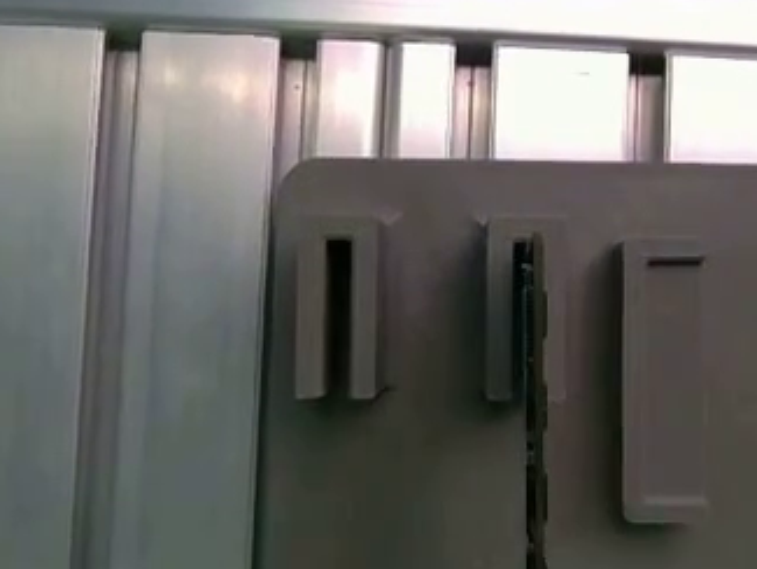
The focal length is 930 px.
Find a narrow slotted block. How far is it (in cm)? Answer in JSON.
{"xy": [660, 269], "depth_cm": 19.2}
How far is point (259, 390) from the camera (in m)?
0.202
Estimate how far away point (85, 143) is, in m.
0.204
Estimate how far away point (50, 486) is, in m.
0.201
